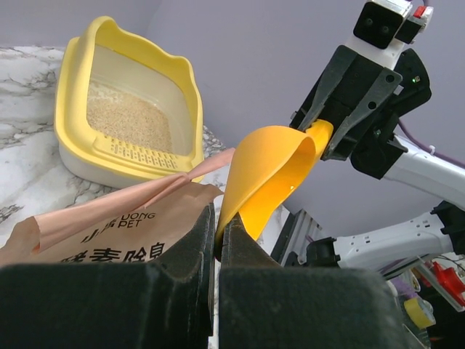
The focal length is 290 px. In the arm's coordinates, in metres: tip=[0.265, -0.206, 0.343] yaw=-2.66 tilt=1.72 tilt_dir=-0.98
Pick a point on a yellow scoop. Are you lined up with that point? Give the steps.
Yellow scoop: pixel (275, 158)
Going straight down, the gripper lands at: (222, 213)
Offset right in the picture ≈ 0.007 m
Offset up in the picture ≈ 0.016 m
Picture right, in the arm's axes = (cos(yaw), sin(yaw)) = (cos(-2.66), sin(-2.66)) = (-0.886, -0.463)
Picture up, in the arm's axes = (-sin(yaw), cos(yaw)) = (0.463, -0.886)
Move = offset right * picture right + offset up * picture up = 0.007 * (-0.886, -0.463) + 0.016 * (0.463, -0.886) = (0.001, -0.017) m
Target = tip + move = (0.265, -0.206) + (0.001, -0.017) = (0.266, -0.223) m
Distance to move = sqrt(0.001^2 + (-0.017)^2) = 0.017 m
Lined up (within 0.02 m)? 0.017 < 0.02, so yes
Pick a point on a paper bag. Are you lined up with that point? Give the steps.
Paper bag: pixel (131, 225)
Going straight down, the gripper lands at: (222, 213)
Offset right in the picture ≈ -0.023 m
Offset up in the picture ≈ 0.046 m (as if seen from straight overhead; perspective puts the point's pixel below the landing spot)
Picture right, in the arm's axes = (cos(yaw), sin(yaw)) = (cos(-2.66), sin(-2.66)) = (-0.886, -0.463)
Picture up, in the arm's axes = (-sin(yaw), cos(yaw)) = (0.463, -0.886)
Move = offset right * picture right + offset up * picture up = -0.023 * (-0.886, -0.463) + 0.046 * (0.463, -0.886) = (0.042, -0.030) m
Target = tip + move = (0.265, -0.206) + (0.042, -0.030) = (0.307, -0.236) m
Distance to move = sqrt(0.042^2 + (-0.030)^2) = 0.052 m
Lined up (within 0.02 m)? 0.052 >= 0.02, so no
